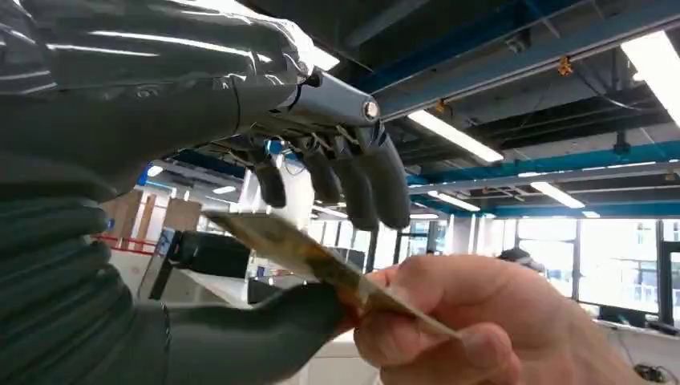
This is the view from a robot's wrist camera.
| camera range to the spot at pixel x=133, y=280 | 136 cm |
